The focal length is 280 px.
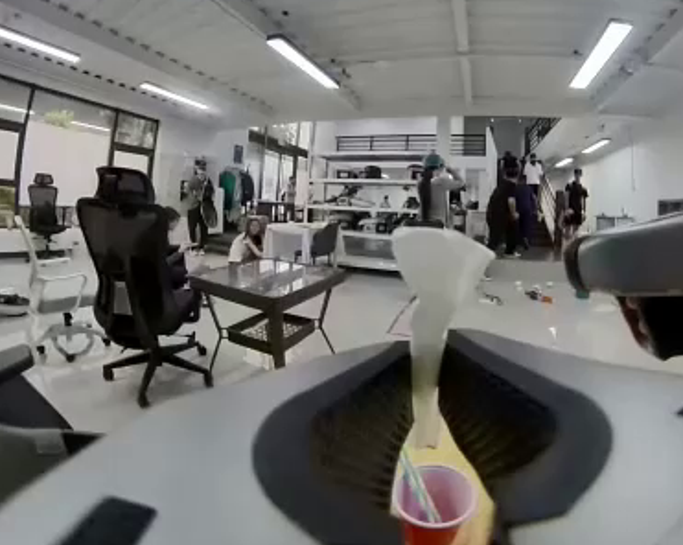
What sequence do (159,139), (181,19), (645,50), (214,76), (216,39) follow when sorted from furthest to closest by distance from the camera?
1. (159,139)
2. (214,76)
3. (216,39)
4. (181,19)
5. (645,50)

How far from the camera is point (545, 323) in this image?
2.132 metres

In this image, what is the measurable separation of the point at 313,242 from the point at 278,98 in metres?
2.671

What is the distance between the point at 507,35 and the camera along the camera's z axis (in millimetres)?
1606

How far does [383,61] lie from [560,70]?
2.070 meters

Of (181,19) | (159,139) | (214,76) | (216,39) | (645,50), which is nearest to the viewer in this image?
(645,50)

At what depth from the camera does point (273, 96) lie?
3933 millimetres

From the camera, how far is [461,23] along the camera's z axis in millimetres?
1461

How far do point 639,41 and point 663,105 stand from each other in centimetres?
182.5

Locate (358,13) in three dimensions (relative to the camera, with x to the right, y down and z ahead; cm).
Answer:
(1.4, -219.0, 175.0)

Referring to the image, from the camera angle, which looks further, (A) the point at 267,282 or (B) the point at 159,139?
(B) the point at 159,139

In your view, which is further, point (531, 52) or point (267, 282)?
point (531, 52)

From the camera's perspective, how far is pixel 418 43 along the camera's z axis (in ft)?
6.716

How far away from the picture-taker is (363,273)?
4031 millimetres

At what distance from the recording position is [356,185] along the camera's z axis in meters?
3.856

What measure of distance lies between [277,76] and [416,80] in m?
1.900

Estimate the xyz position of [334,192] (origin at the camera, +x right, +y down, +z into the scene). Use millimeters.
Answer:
(-142, -1224, 4219)

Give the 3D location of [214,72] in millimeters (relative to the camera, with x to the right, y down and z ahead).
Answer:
(-1894, -2553, 3135)

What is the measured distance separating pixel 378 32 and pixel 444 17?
68.0cm

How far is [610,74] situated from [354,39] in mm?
2981

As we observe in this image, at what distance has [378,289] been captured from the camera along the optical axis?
3.315 meters

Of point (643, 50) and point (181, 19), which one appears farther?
point (181, 19)

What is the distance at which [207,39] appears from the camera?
7.599ft
